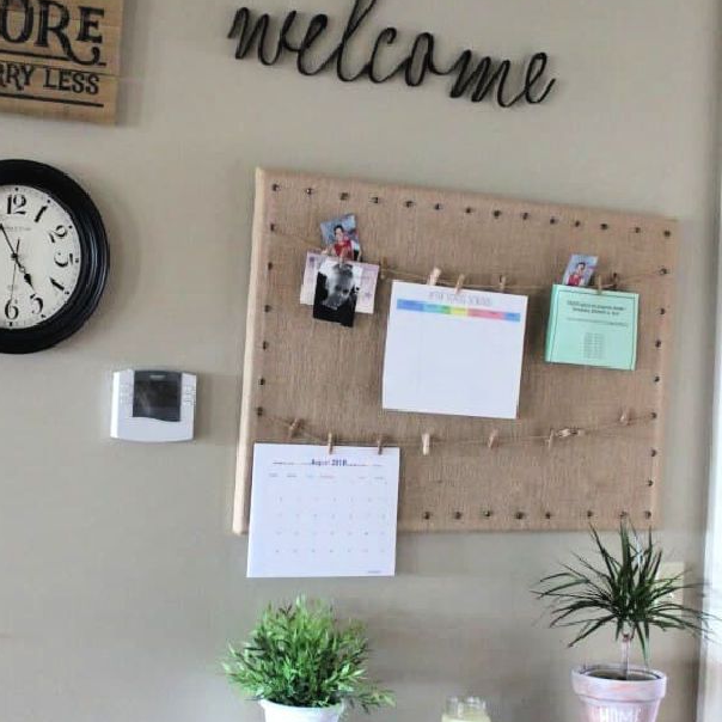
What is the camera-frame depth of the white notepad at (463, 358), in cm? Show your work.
Opposite edges: (384, 344), (523, 358)
Physical span across the view ≈ 24.4 cm
Apparent span = sqrt((523 - 384)^2 + (358 - 344)^2) = 140 px
Focal length ≈ 1370 px
Depth = focal length * physical span / apparent span = 1370 * 24.4 / 140 = 238.8 cm
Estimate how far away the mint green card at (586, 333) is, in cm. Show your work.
Opposite edges: (547, 323), (638, 333)
Physical span across the view ≈ 16.8 cm
Apparent span = sqrt((638 - 547)^2 + (333 - 323)^2) = 92 px
Depth = focal length * physical span / apparent span = 1370 * 16.8 / 92 = 250.2 cm
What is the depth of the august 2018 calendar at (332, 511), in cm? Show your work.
Opposite edges: (249, 511), (398, 511)
Physical span across the view ≈ 25.1 cm
Apparent span = 398 - 249 = 149 px
Depth = focal length * physical span / apparent span = 1370 * 25.1 / 149 = 230.8 cm
